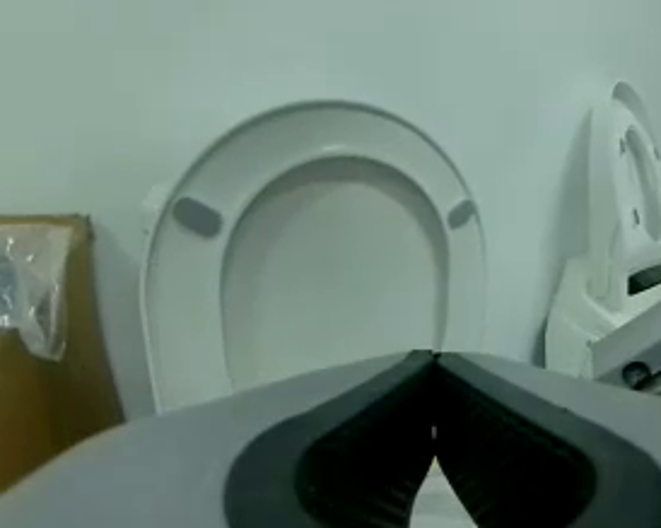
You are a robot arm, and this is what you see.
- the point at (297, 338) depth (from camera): 36.8cm
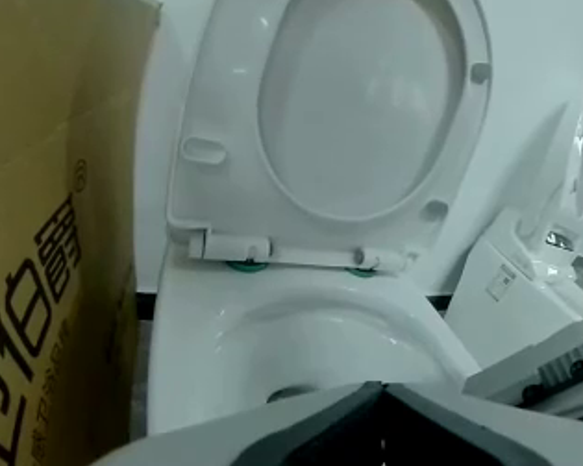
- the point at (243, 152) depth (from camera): 27.5cm
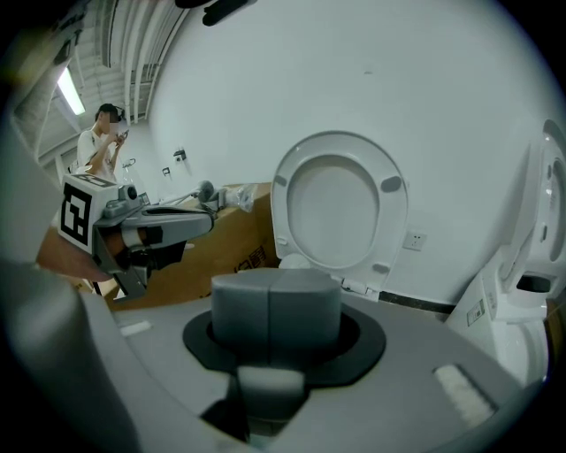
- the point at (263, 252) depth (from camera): 57.1cm
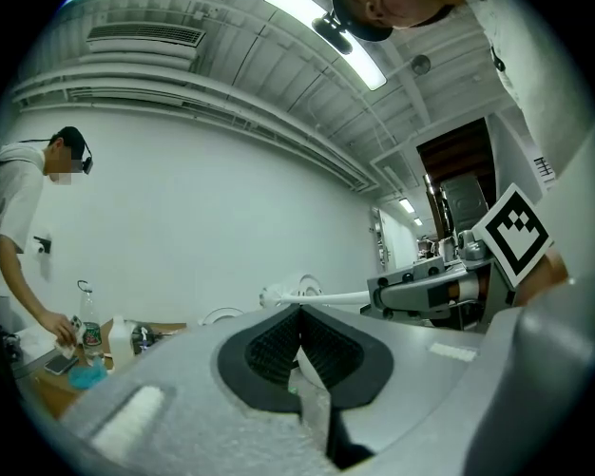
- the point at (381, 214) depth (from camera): 305.4cm
